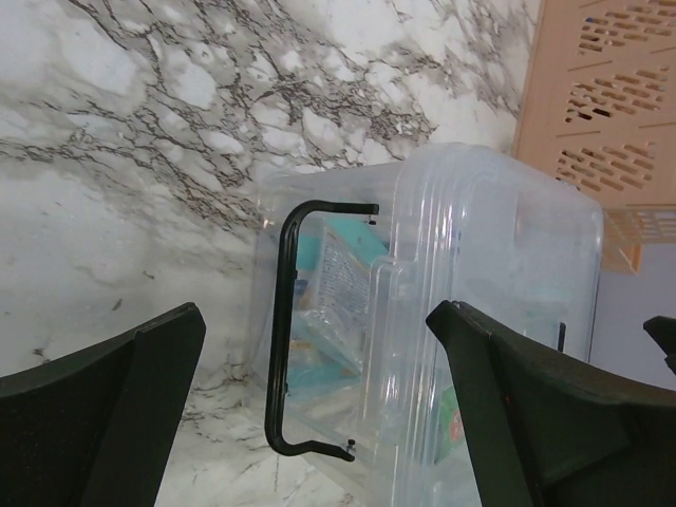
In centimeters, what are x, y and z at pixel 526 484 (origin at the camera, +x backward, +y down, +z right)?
(-8.5, 4.7, 3.8)

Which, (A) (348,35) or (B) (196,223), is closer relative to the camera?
(B) (196,223)

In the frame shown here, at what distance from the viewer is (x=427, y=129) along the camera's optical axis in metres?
0.36

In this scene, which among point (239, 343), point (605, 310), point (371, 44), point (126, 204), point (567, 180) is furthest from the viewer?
point (605, 310)

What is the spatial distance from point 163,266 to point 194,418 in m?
0.09

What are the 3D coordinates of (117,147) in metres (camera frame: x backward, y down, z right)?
(-0.190, -0.052, -0.104)

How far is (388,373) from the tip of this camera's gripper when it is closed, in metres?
0.04

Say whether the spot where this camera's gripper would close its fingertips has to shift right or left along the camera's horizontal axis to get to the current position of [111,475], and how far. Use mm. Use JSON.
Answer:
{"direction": "left", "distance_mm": 44}

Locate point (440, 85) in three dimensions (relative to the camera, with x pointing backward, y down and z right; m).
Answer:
(-0.368, -0.155, 0.088)

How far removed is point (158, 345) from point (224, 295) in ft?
0.40

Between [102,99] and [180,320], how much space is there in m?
0.12

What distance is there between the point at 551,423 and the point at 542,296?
0.17m

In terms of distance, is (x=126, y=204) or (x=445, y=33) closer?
(x=126, y=204)

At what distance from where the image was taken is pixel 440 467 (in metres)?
0.17

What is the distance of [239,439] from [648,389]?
0.23 metres

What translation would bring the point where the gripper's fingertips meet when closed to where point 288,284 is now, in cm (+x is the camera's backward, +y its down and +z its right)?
(-1.8, -0.8, -1.4)

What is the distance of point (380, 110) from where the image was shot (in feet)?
1.03

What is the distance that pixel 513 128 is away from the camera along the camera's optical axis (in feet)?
1.58

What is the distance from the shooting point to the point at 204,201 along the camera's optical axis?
222 millimetres

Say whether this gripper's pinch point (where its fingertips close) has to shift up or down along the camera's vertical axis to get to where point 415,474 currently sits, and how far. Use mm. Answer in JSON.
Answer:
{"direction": "down", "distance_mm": 68}

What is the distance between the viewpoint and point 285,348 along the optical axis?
0.17m

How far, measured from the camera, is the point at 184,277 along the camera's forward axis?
219 millimetres

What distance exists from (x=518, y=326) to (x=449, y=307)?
9.0cm

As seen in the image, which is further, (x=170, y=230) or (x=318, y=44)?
(x=318, y=44)

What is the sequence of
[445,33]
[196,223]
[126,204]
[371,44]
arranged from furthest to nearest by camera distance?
1. [445,33]
2. [371,44]
3. [196,223]
4. [126,204]

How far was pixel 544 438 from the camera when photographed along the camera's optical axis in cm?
7.8

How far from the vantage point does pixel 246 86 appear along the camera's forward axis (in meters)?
0.23
